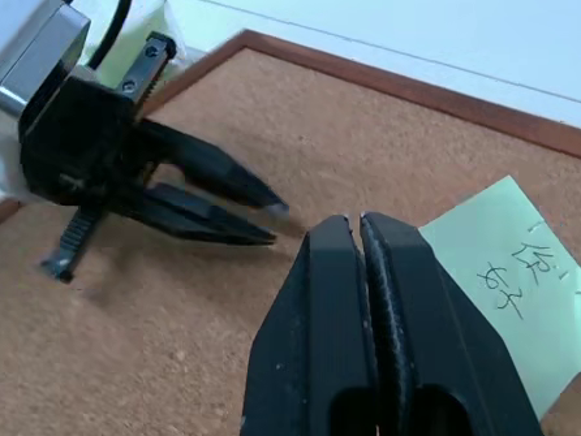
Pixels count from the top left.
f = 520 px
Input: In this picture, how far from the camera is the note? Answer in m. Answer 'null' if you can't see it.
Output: 0.191 metres
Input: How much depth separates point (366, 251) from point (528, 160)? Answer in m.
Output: 0.146 metres
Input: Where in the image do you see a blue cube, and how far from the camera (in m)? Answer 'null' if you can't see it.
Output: null
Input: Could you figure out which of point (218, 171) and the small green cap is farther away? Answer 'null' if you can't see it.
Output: null
